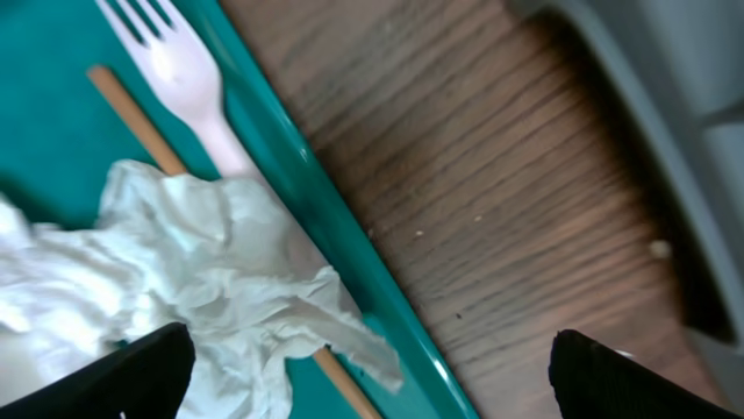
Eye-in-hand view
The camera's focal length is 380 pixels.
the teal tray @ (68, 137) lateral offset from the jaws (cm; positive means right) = -11.7
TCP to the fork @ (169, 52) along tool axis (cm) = 7.4
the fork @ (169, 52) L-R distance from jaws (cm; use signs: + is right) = -7.2
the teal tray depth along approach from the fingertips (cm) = 7.1
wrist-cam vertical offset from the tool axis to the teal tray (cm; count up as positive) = 3.4
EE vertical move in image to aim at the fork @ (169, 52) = up
